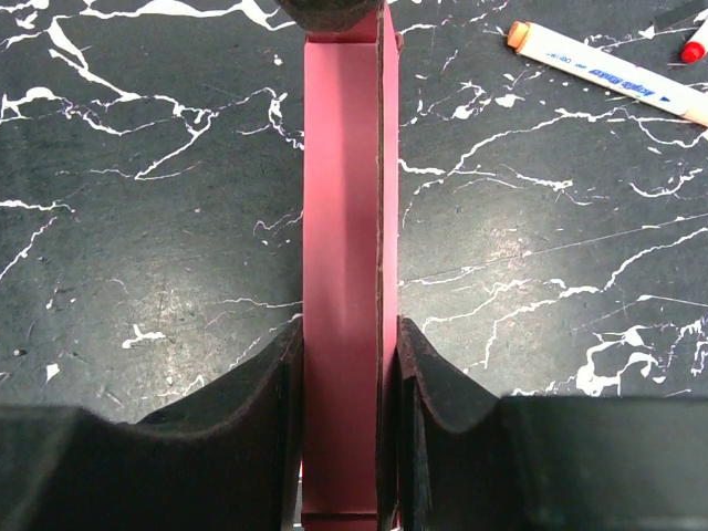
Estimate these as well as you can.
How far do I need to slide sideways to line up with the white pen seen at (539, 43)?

right 0.081 m

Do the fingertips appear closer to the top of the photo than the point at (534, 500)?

yes

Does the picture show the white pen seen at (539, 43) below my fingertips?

no

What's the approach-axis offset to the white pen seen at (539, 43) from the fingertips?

0.126 m

